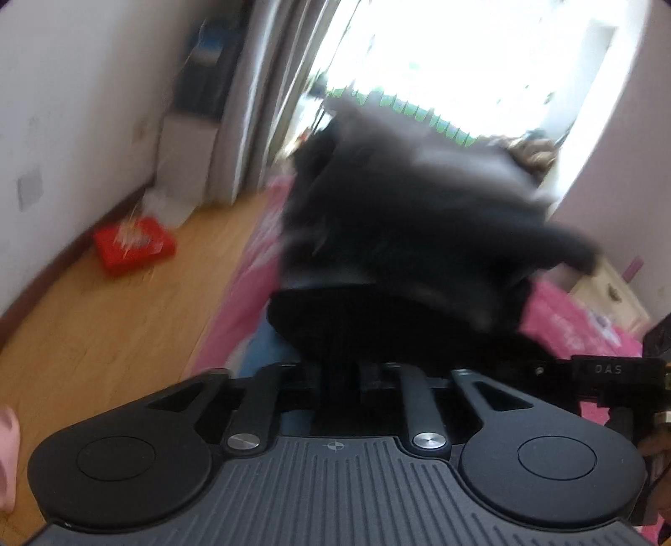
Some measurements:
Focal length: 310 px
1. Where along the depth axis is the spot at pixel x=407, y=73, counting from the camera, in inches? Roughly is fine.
100 inches
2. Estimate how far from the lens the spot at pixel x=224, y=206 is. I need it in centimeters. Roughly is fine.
121 centimeters
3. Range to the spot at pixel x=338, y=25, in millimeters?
1426 millimeters
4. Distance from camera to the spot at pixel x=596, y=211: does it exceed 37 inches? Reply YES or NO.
YES
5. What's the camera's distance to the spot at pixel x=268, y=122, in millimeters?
1195 millimeters
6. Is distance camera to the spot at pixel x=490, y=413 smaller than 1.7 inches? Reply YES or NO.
NO
